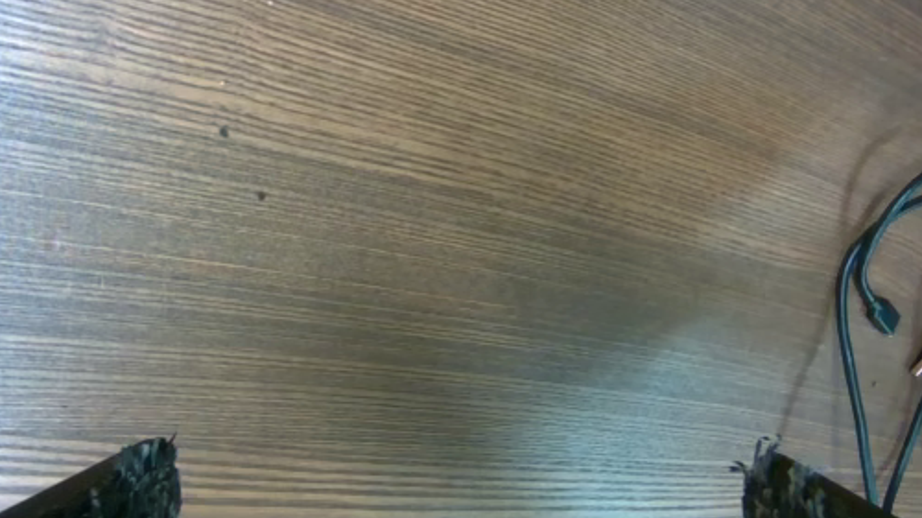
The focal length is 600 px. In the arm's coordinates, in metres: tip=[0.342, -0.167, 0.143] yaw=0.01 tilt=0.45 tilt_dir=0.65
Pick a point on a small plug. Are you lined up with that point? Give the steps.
Small plug: pixel (882, 312)
Where the gripper would land: (326, 279)
Error right in the image ≈ 0.327 m
Error up in the image ≈ -0.041 m
Image right, in the arm's axes = (cos(yaw), sin(yaw)) = (cos(0.01), sin(0.01)) = (1.000, 0.010)
Image up, in the arm's axes = (-sin(yaw), cos(yaw)) = (-0.010, 1.000)
Move = error right × image right + error up × image up = 0.327 × (1.000, 0.010) + (-0.041) × (-0.010, 1.000) = (0.327, -0.038) m
Goal = tip + move = (0.342, -0.167) + (0.327, -0.038) = (0.669, -0.205) m
Distance to move = √(0.327² + (-0.038)²) = 0.329 m
Lined up (within 0.02 m)? 0.329 ≥ 0.02, so no
